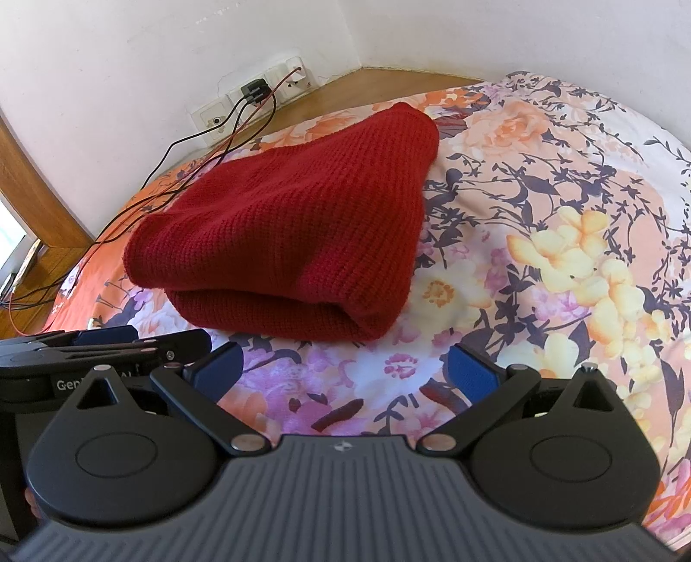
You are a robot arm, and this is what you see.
Question: What's the z-distance of the surface at (484, 71) from the camera, in cm?
Answer: 43.8

Question: What depth would a depth sensor at the camera report for the surface at (398, 415), in cm?
Answer: 17.6

Question: The surface at (398, 415) to the surface at (244, 379), how far, in cm?
Answer: 11.8

Question: Which one is closer up, the surface at (244, 379) or the surface at (254, 251)?
Answer: surface at (254, 251)

Question: Is the surface at (381, 24) more distant from the camera than 40 cm? Return a boolean.
Answer: true

Question: Distance of the surface at (144, 156) from the lens, in cm?
Answer: 54.8

Question: Tell me the distance from the viewpoint to the surface at (389, 87). Report lengths in cm.
Answer: 54.3

